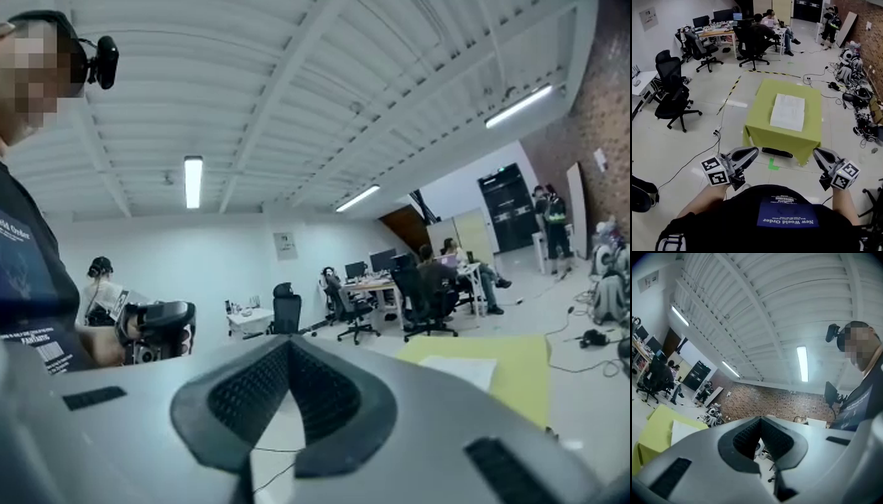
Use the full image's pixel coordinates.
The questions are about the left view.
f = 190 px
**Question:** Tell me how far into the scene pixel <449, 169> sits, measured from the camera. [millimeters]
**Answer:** Approximately 3456 mm.

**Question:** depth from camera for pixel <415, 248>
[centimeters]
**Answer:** It's about 662.0 cm away.

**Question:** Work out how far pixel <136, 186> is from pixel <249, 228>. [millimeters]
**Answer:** It's about 2216 mm.

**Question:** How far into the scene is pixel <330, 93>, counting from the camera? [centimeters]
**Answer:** It's roughly 165.8 cm from the lens.

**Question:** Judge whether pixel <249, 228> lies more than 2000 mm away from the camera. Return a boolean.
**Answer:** True

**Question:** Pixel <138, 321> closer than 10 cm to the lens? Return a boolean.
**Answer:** False

